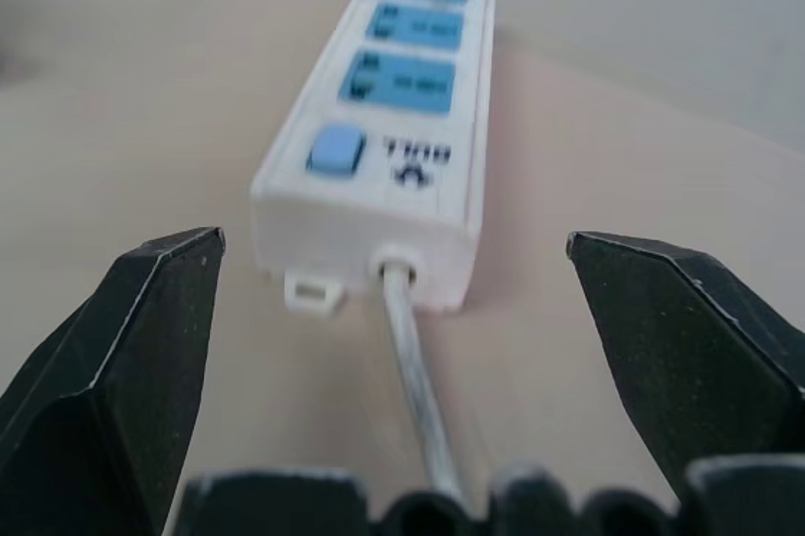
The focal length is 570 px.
If the power strip rested centered on top of the blue switch, would it hide the blue switch from a camera looking straight down?
a) yes
b) no
Answer:
a)
Could a hand that only just wraps around the power strip manage to wrap around the blue switch?
a) no
b) yes
Answer:
b)
